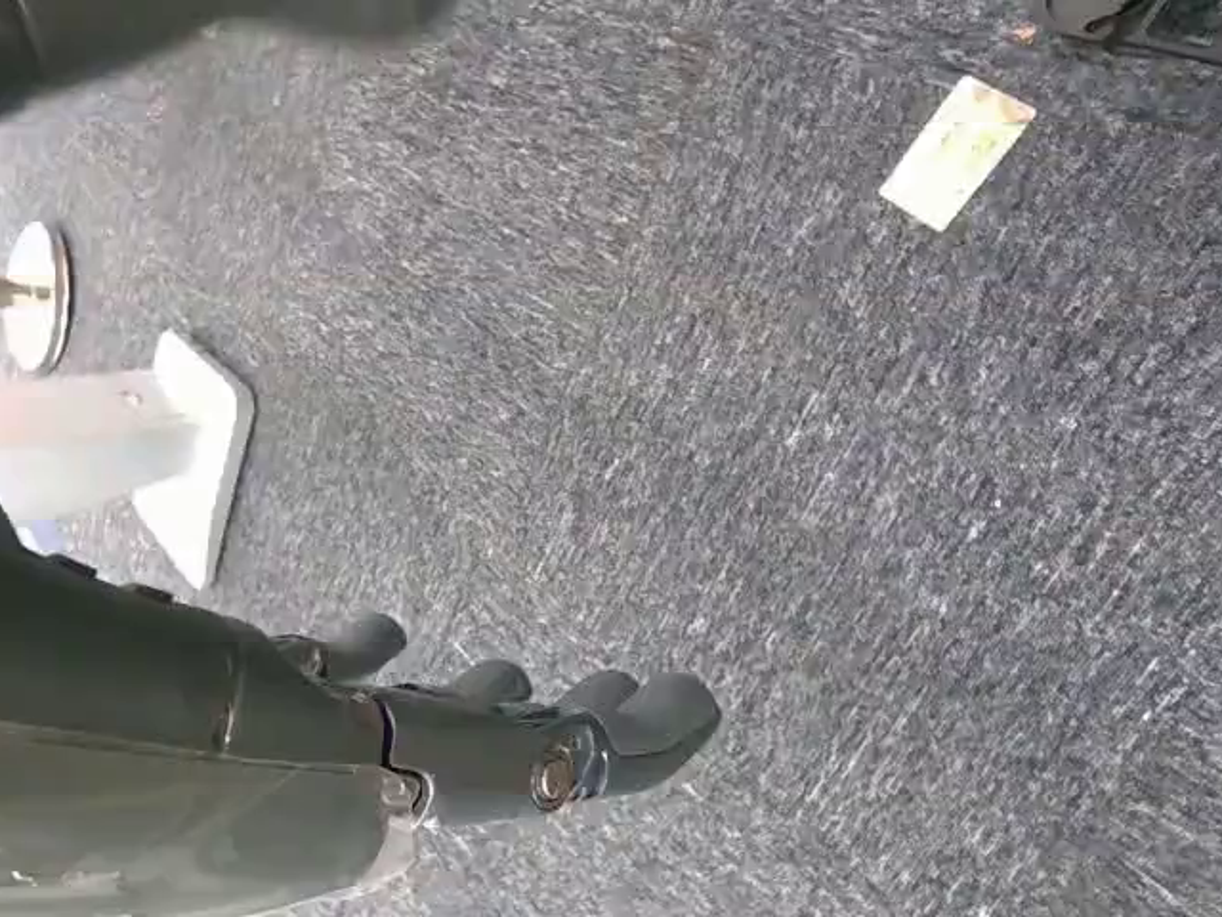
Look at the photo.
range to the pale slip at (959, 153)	55.0 cm
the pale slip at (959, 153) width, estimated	5.6 cm
